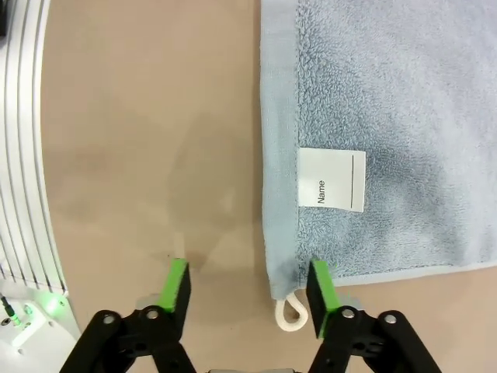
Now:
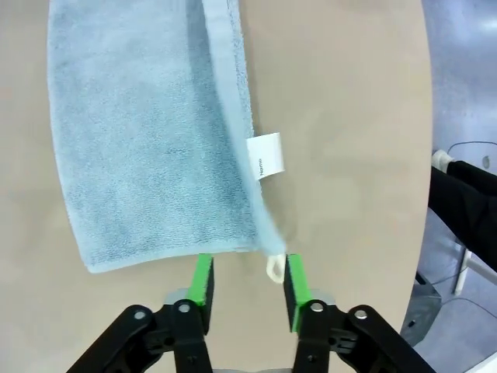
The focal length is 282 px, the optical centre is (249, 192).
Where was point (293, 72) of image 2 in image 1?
out of view
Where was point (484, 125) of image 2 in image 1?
out of view
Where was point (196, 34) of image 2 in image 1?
out of view
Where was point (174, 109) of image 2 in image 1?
out of view
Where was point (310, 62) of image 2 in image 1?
out of view
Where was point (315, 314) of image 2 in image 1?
on the gripper
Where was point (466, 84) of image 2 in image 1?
out of view
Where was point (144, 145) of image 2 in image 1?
out of view
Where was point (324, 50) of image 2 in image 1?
out of view
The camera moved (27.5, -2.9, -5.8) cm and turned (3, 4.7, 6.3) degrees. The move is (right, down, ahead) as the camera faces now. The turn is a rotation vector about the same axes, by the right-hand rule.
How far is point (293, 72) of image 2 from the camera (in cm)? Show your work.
Same point in image 1: out of view, so can't triangulate
Depth by eye ≈ 20.5 cm
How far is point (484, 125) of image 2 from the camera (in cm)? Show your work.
Same point in image 1: out of view, so can't triangulate
Depth by eye ≈ 118.8 cm
